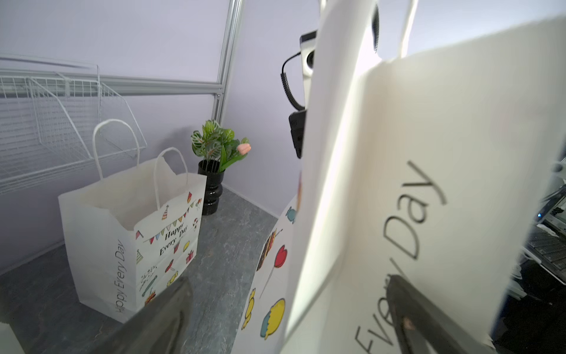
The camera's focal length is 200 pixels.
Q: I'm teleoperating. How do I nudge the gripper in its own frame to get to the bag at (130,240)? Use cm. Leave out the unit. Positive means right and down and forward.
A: (-25, 15, 18)
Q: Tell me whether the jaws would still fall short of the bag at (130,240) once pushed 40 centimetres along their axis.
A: No.
